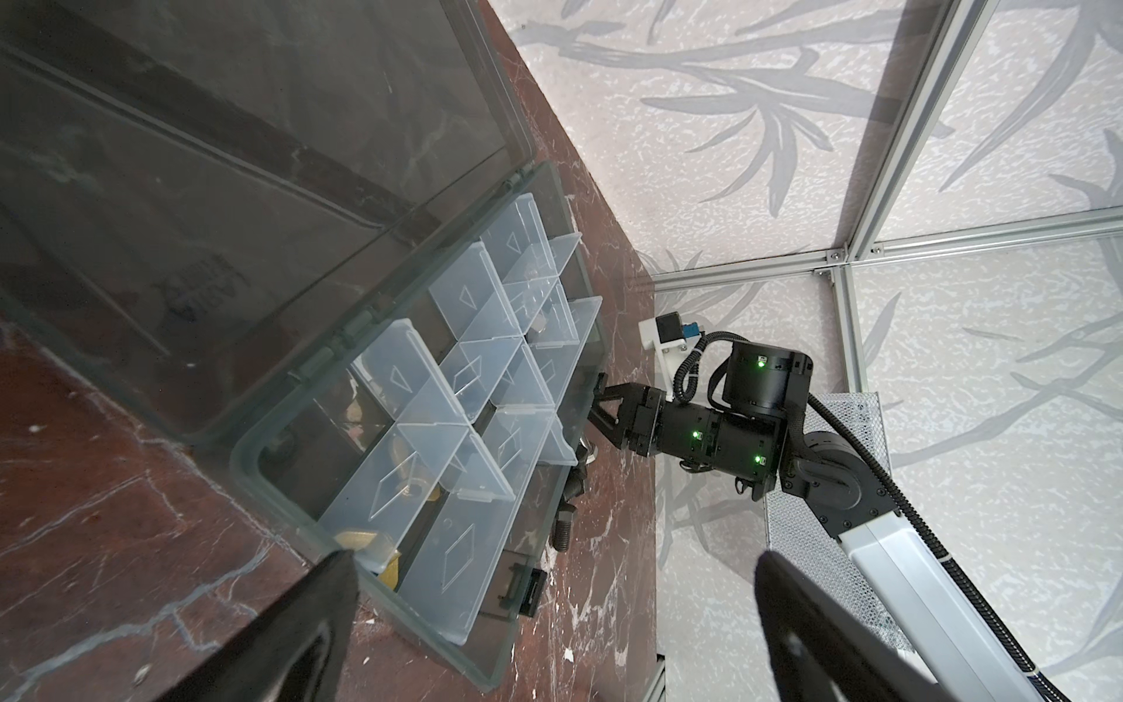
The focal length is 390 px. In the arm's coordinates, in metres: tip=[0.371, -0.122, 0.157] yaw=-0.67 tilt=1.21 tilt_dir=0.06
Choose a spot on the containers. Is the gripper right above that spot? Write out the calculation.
Containers: at (462, 413)
Going straight down, the gripper lands at: (294, 534)
Gap right in the picture: about 0.068 m
Gap up in the picture: about 0.042 m
Picture right, in the arm's axes = (cos(yaw), sin(yaw)) = (cos(-0.67), sin(-0.67)) = (0.784, -0.621)
Picture up, in the arm's axes = (-sin(yaw), cos(yaw)) = (0.621, 0.784)
Move = gap right * picture right + gap up * picture up = 0.068 * (0.784, -0.621) + 0.042 * (0.621, 0.784) = (0.079, -0.009) m
Target = tip + move = (0.371, -0.122) + (0.079, -0.009) = (0.450, -0.131) m
Distance to move = sqrt(0.079^2 + (-0.009)^2) = 0.080 m
Lined up (within 0.02 m)? 0.080 >= 0.02, so no
